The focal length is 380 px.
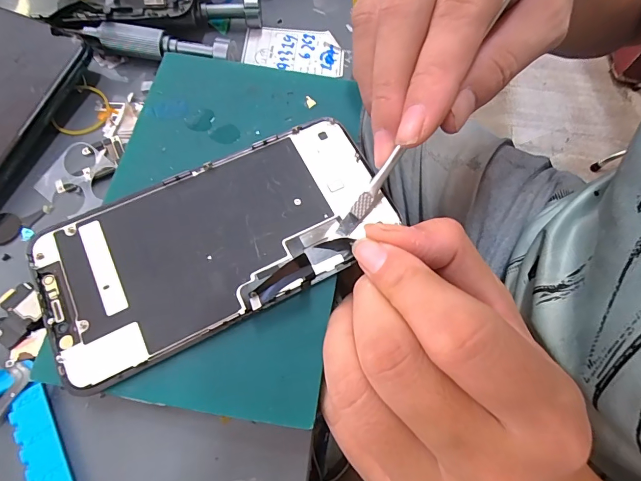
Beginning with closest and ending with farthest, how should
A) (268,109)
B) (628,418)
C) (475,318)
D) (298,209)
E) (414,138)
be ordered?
(475,318)
(414,138)
(298,209)
(268,109)
(628,418)

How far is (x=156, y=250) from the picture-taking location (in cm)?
15.7

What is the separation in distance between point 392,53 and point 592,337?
22.4 centimetres

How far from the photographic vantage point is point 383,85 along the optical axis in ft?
0.501

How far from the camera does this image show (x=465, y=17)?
0.140 meters

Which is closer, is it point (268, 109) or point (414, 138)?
point (414, 138)

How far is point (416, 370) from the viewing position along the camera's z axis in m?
0.114

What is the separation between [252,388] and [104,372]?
5.4cm

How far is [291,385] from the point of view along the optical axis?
14.2cm

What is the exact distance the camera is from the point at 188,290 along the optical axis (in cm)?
15.2

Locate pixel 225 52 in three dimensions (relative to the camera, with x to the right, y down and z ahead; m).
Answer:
(-0.052, -0.103, 0.206)

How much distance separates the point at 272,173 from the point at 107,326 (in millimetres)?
92

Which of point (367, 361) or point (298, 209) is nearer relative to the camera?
point (367, 361)

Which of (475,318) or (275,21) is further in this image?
(275,21)

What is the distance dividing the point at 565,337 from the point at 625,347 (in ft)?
0.192

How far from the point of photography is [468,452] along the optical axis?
0.113 meters

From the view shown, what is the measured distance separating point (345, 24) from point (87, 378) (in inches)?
9.20

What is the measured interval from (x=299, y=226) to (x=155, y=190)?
66mm

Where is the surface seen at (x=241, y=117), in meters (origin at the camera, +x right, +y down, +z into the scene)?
(-0.039, -0.061, 0.187)

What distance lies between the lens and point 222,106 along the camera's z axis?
0.619ft

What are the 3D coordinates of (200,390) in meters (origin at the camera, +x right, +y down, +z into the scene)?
(-0.045, 0.056, 0.140)

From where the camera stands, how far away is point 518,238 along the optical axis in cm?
40.8

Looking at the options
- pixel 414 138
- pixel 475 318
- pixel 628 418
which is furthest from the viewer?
pixel 628 418
